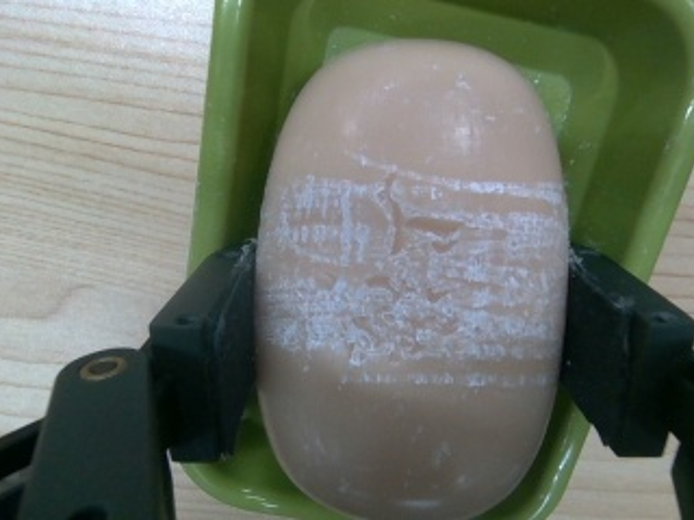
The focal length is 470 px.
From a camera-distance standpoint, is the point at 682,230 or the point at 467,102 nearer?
the point at 467,102

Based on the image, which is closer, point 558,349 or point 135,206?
point 558,349

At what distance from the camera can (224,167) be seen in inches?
3.44

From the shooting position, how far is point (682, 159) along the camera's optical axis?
82 mm

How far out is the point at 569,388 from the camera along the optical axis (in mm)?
84

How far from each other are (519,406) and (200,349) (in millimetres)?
51

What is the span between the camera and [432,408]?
0.245ft

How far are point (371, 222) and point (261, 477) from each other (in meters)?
0.07

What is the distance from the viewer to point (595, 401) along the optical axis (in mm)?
76

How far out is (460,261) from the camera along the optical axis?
71 millimetres

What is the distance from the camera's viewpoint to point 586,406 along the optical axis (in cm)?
7.9

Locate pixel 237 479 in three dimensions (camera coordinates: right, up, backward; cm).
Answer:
(-2.5, -5.0, -10.8)

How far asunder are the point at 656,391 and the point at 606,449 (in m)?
0.09

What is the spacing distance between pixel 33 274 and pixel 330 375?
3.95 inches

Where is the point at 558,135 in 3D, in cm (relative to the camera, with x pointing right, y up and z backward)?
(4.9, 2.9, -10.7)

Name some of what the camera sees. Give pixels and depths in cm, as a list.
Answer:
- green soap dish (675, 98): 8.1 cm

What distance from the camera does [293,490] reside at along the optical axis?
0.370ft

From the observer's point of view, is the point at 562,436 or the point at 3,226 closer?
the point at 562,436
